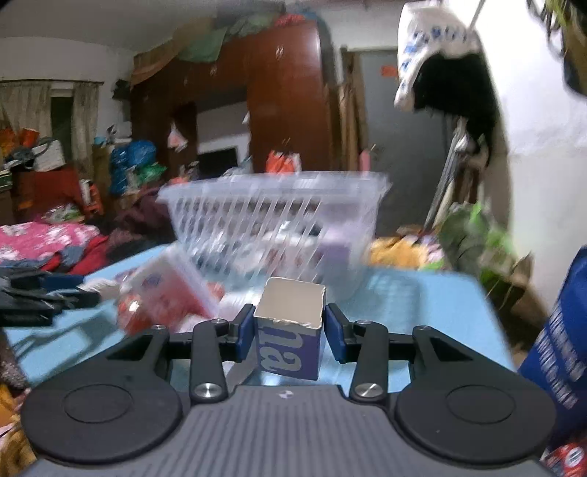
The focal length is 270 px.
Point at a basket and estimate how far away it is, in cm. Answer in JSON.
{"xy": [247, 229], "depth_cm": 29.1}
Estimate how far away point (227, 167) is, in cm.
297.7
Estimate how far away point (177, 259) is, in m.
0.207
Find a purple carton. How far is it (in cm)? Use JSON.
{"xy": [288, 313], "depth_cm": 12.0}
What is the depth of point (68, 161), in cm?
261.6
